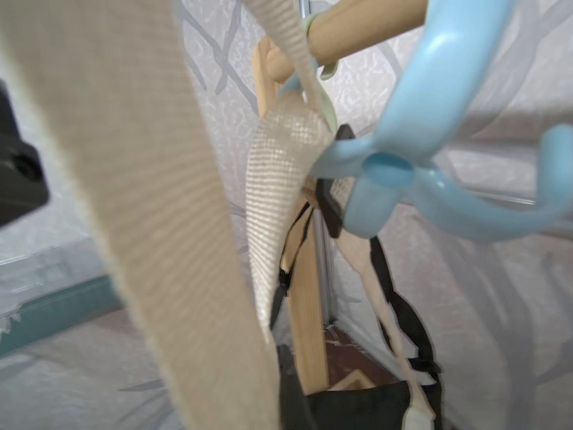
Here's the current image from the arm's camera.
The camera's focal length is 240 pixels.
Pixel 548,337 sits 32.7 cm from the camera.
The segment joining pixel 85,277 and pixel 254,417 has a length of 45.4 cm.
Seen from the camera, pixel 6,252 lies at a depth of 32.3 cm.
From where the picture was taken, pixel 63,247 is about 35.6 cm away.
